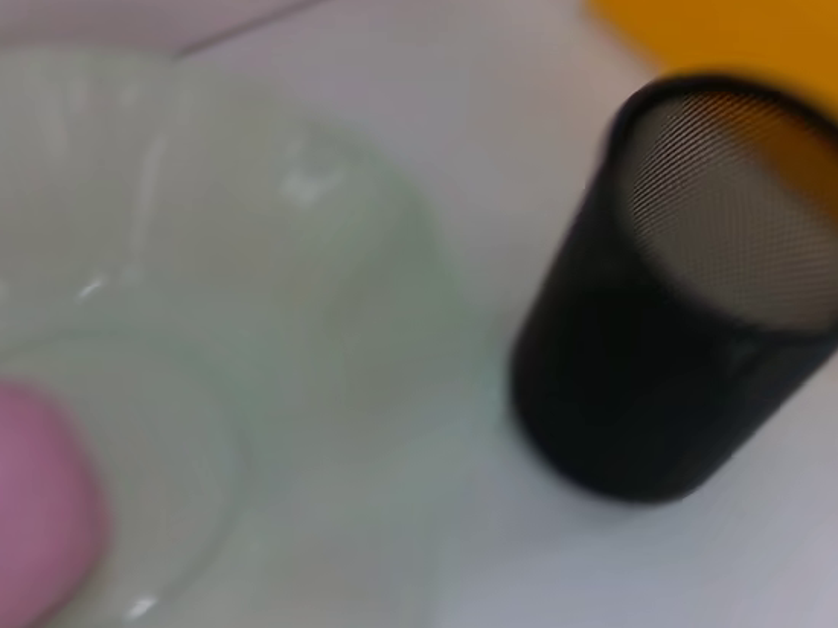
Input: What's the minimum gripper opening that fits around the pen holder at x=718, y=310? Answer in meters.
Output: 0.073 meters
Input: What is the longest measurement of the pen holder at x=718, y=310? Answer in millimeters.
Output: 129 millimeters
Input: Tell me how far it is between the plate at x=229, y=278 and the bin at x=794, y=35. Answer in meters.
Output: 0.223 meters
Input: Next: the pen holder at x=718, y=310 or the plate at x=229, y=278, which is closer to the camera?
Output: The pen holder
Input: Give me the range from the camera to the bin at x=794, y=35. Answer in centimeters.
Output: 35.0 centimeters
